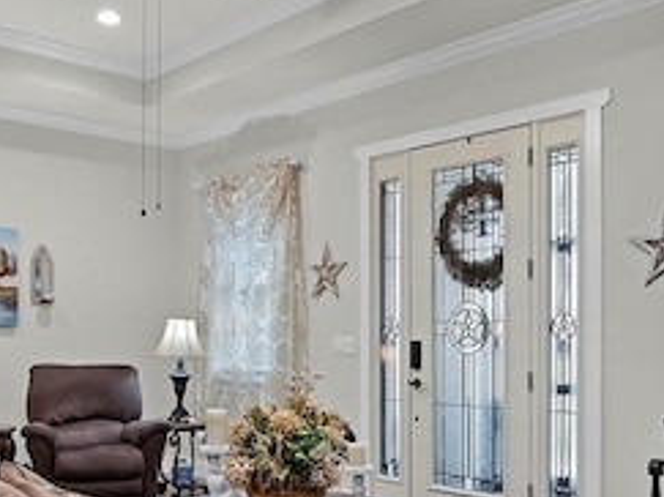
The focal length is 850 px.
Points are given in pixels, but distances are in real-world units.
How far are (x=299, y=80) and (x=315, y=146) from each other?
0.54 meters

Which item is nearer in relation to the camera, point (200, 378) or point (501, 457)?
point (501, 457)

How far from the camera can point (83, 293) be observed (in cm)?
702

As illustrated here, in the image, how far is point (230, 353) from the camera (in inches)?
277

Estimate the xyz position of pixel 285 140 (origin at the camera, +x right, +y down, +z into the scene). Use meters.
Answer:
(-0.36, -0.81, 6.72)

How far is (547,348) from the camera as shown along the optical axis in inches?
194

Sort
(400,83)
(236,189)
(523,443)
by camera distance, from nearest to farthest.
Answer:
(523,443)
(400,83)
(236,189)

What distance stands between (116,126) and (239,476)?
4.64m

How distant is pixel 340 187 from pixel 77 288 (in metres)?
2.40

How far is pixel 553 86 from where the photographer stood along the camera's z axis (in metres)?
5.02

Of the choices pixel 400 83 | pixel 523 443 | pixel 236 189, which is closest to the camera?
pixel 523 443

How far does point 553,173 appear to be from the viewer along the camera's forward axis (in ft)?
16.5

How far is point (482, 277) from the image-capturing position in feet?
17.3

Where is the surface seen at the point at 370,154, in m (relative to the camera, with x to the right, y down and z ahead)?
(0.26, -0.63, 6.01)

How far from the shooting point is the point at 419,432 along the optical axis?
5.55 metres

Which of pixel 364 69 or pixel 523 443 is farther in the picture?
pixel 364 69

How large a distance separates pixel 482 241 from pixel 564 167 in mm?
669

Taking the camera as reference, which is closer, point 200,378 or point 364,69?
point 364,69

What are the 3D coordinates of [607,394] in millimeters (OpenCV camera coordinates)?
(1485, 796, 4573)

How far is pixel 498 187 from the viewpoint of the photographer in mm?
5270

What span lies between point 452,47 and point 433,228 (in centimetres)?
111

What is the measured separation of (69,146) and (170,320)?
165 cm

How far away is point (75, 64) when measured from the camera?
626 centimetres
